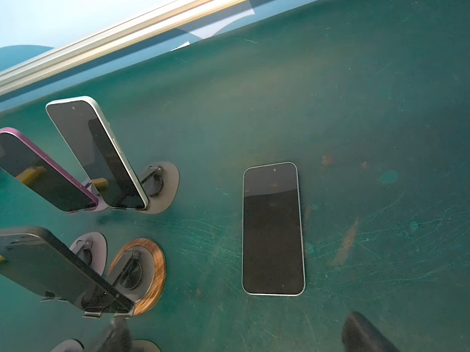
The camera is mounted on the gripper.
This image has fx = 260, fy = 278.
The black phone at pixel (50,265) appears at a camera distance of twenty-three centimetres.
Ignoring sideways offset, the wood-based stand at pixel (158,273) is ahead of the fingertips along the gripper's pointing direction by nineteen centimetres.
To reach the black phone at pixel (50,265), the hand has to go left.
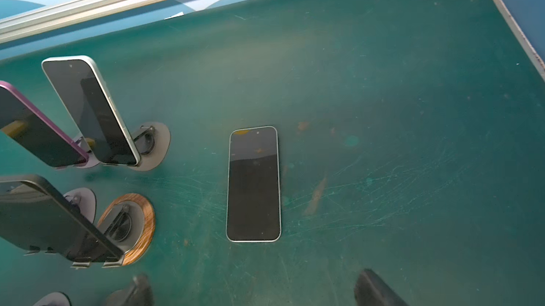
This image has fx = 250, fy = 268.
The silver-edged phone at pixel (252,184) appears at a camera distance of thirty-three centimetres.
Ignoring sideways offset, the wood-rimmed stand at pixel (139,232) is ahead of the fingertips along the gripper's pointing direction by nineteen centimetres.
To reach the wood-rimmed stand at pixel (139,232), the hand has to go left.
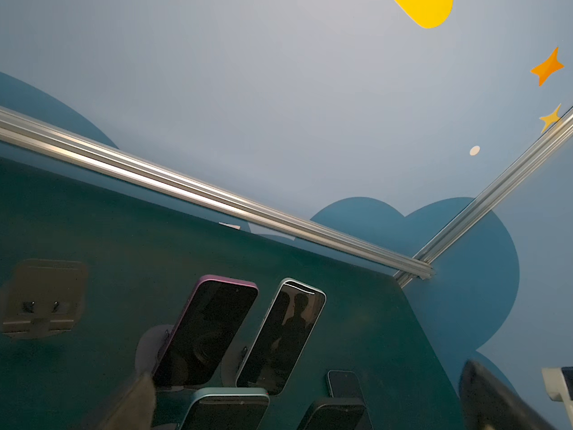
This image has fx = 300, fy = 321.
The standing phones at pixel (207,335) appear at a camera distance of thirty-three centimetres.
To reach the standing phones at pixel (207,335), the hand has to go left.
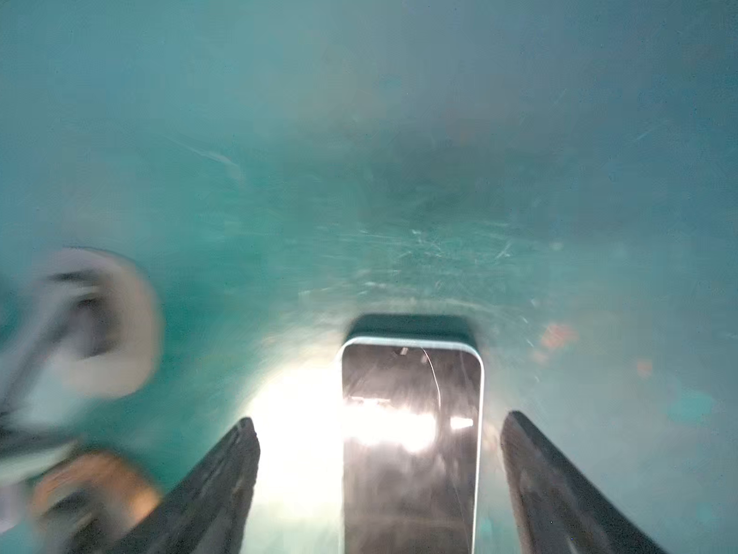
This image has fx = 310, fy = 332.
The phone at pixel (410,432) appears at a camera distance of sixteen centimetres.
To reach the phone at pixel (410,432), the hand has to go right.
